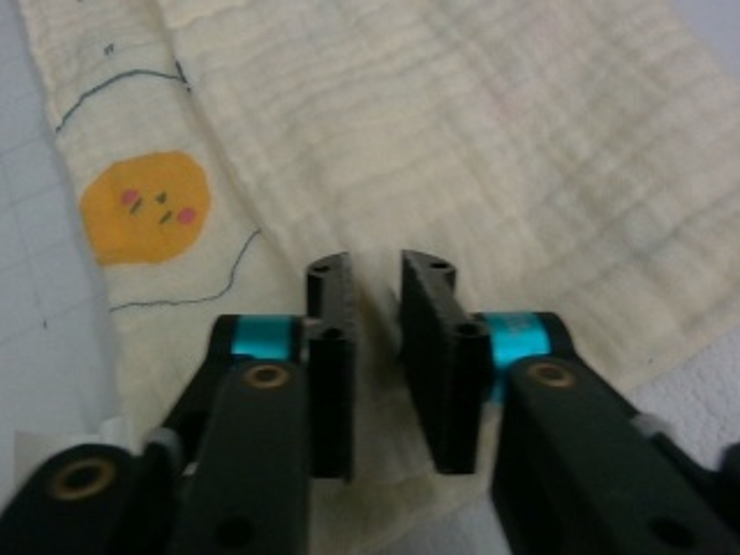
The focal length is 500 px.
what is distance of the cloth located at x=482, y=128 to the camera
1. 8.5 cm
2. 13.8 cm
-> 2
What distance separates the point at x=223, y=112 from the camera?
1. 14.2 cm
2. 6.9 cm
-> 1
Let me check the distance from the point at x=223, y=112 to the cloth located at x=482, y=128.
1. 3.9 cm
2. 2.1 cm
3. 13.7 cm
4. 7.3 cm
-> 4
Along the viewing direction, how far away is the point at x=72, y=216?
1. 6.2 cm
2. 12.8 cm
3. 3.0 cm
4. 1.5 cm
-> 2
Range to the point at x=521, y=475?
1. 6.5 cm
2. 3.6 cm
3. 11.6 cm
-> 1
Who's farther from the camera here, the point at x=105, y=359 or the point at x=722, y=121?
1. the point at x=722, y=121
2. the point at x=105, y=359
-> 1
